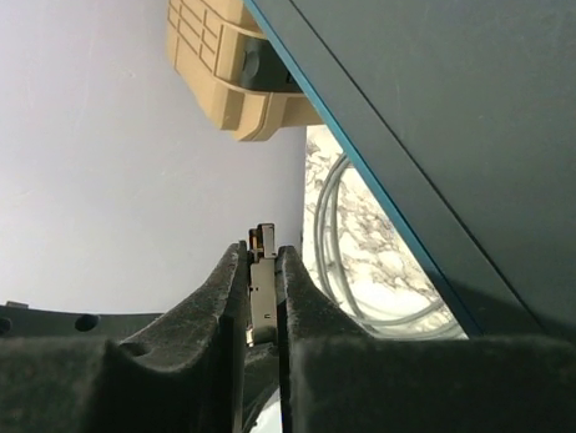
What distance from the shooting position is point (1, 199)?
62.0cm

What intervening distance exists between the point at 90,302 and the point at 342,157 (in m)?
0.42

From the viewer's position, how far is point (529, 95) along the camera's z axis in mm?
98

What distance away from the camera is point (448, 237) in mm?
124

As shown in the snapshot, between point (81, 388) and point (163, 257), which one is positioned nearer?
point (81, 388)

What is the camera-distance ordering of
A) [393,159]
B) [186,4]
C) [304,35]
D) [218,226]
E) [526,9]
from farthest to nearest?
[218,226]
[186,4]
[304,35]
[393,159]
[526,9]

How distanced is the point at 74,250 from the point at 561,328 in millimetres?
679

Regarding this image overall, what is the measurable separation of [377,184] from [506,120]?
0.05 meters

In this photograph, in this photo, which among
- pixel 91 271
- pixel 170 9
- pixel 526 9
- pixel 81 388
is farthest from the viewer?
pixel 91 271

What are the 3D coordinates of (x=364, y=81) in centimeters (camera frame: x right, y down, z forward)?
(2.3, -4.0, 14.2)

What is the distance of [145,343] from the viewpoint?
79mm

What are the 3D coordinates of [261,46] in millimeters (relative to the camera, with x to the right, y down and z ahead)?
(-25, -156, 442)

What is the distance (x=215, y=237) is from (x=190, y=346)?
70.4 cm

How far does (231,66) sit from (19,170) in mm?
340

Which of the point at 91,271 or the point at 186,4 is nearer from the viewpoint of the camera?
the point at 186,4

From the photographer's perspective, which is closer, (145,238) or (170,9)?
(170,9)

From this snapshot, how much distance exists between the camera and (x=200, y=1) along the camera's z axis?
1.629 feet

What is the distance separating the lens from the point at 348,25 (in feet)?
0.47

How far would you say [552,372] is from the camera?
33 mm

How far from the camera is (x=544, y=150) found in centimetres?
9.7

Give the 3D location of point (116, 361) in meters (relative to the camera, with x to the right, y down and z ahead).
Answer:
(-0.015, 0.012, 0.042)

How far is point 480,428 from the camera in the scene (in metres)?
0.03

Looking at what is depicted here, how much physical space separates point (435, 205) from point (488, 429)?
9.9 centimetres
